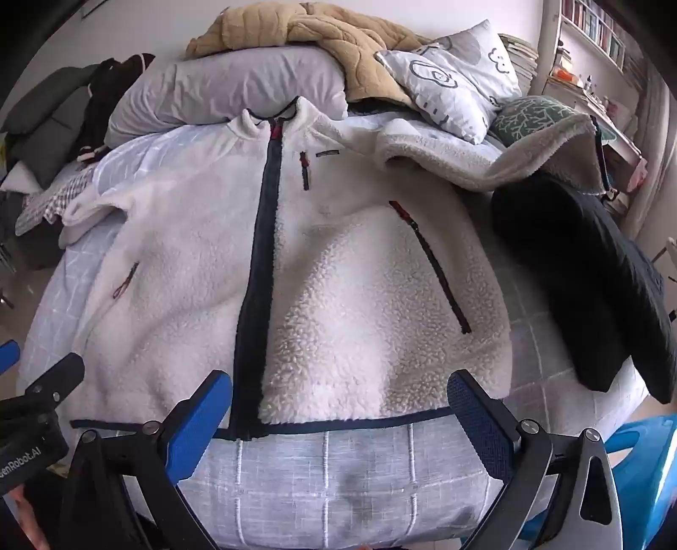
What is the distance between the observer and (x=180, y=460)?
0.061 m

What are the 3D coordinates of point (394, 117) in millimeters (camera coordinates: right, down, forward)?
(145, -481, 570)

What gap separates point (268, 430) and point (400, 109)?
0.803m

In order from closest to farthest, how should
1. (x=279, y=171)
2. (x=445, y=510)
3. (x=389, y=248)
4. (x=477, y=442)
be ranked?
(x=477, y=442) → (x=445, y=510) → (x=389, y=248) → (x=279, y=171)

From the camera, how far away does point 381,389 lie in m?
0.212

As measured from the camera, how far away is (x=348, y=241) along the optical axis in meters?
0.287

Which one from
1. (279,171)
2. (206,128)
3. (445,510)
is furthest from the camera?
(206,128)

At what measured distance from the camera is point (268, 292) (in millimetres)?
290

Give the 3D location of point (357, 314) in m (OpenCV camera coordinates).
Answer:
(0.017, 0.016, 0.251)

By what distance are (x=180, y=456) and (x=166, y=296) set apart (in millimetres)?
257

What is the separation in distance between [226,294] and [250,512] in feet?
0.762

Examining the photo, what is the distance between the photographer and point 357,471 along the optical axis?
189mm

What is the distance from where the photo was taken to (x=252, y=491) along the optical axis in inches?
6.90

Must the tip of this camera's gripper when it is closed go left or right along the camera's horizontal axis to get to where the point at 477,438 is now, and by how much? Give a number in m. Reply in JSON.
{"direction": "right", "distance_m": 0.049}

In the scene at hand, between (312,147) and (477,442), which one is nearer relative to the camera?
(477,442)

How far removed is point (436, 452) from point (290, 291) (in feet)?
0.703

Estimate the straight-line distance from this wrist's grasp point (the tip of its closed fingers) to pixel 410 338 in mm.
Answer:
125

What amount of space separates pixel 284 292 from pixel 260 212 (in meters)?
0.157

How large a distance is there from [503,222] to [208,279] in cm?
34.1

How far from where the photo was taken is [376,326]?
9.64 inches

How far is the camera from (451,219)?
306mm

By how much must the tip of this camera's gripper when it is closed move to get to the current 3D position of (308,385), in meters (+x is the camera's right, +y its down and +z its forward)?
(-0.027, 0.037, 0.080)

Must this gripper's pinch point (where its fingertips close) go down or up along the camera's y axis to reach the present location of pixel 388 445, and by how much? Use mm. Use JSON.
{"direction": "down", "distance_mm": 93}

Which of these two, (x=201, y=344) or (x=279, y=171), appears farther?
(x=279, y=171)

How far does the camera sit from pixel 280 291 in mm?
283

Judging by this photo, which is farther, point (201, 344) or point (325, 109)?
point (325, 109)

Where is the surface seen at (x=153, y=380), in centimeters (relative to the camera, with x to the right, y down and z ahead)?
(-18.2, 8.1, 19.8)
